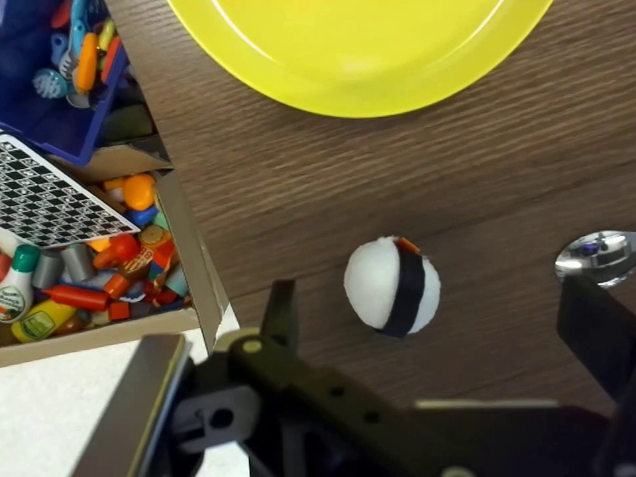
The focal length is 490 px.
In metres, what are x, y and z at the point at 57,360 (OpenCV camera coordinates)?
(-0.533, 0.251, 1.034)

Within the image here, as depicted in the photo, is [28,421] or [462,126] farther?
[28,421]

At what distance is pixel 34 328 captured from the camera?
885 millimetres

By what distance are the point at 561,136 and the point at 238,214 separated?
0.530ft

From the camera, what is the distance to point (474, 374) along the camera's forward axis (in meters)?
0.263

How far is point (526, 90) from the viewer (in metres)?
0.222

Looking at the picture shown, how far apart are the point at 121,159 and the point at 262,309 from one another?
0.524m

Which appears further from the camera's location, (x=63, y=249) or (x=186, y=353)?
(x=63, y=249)

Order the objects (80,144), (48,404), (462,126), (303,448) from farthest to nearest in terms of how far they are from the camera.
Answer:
(48,404) → (80,144) → (462,126) → (303,448)

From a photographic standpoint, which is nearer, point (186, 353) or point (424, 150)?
point (186, 353)

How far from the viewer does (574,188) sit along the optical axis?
0.763ft

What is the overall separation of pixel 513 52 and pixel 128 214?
0.733m

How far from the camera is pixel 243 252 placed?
0.249 metres

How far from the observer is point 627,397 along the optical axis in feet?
0.280

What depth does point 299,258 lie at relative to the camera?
0.249 m

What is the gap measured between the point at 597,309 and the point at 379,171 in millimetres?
124

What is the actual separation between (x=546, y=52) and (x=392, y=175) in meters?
0.090

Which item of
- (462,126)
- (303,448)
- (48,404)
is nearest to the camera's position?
(303,448)

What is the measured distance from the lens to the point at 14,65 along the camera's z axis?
61.8 cm

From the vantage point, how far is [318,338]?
0.855ft

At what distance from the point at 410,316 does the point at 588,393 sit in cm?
13.1

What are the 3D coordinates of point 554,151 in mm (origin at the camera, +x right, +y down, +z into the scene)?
(114, -42, 228)

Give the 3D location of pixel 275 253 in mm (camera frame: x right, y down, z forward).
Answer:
(-21, 8, 248)
